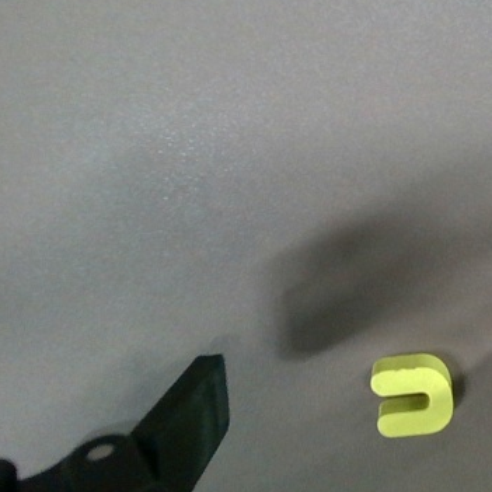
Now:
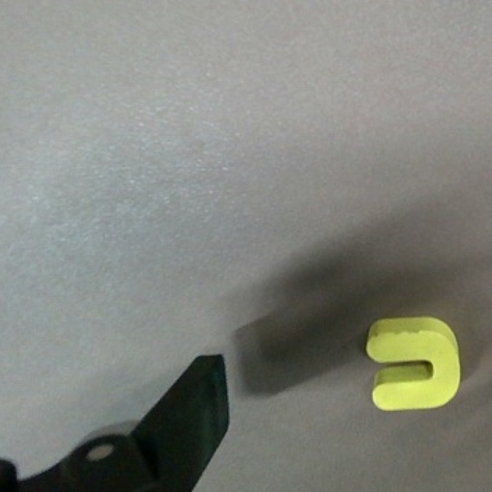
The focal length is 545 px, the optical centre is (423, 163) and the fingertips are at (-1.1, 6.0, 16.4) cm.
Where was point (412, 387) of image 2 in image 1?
[411, 417]
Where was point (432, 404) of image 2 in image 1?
[429, 430]
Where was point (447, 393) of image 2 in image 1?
[442, 421]
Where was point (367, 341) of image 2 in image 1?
[372, 376]
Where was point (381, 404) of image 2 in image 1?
[385, 432]
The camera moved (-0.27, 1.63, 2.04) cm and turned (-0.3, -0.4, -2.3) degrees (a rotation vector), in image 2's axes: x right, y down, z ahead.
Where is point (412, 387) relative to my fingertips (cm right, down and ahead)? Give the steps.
Match in image 1: (411, 417)
Lens distortion: small
Without the rotation = (411, 417) rotated by (0.3, 0.4, 2.3) degrees = (405, 413)
Parallax in y = 413 − 387 = 26 px
Pixels from centre = 413 − 163 = 250 px
Depth = (focal length × move down − pixels from centre × move ahead) ÷ parallax = (545 × 1.63 − 250 × 2.04) ÷ 26 = (888.35 − 510) ÷ 26 = 378.35 ÷ 26 = 14.6 cm
Right of the camera = (x − centre x) × depth ÷ focal length = (412 − 423) × 14.6 ÷ 545 = -0.3 cm
Down from the camera = (y − centre y) × depth ÷ focal length = (387 − 163) × 14.6 ÷ 545 = 6.0 cm
Offset = (right, down, depth) − fingertips = (-0.3, 6.0, 14.6) − (-1.1, 6.0, 16.4) = (0.8, 0.0, -1.8) cm
If I closed now, would that point be between the fingertips? yes
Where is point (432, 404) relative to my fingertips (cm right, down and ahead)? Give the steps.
Match in image 1: (429, 430)
Lens distortion: small
Without the rotation = (429, 430) rotated by (0.3, 0.4, 2.3) degrees = (422, 427)
Parallax in y = 427 − 404 = 23 px
Pixels from centre = 427 − 163 = 264 px
Depth = (focal length × move down − pixels from centre × move ahead) ÷ parallax = (545 × 1.63 − 264 × 2.04) ÷ 23 = (888.35 − 538.56) ÷ 23 = 349.79 ÷ 23 = 15.2 cm
Right of the camera = (x − centre x) × depth ÷ focal length = (432 − 423) × 15.2 ÷ 545 = 0.3 cm
Down from the camera = (y − centre y) × depth ÷ focal length = (404 − 163) × 15.2 ÷ 545 = 6.7 cm
Offset = (right, down, depth) − fingertips = (0.3, 6.7, 15.2) − (-1.1, 6.0, 16.4) = (1.4, 0.7, -1.2) cm
If I closed now, would that point be between the fingertips? yes
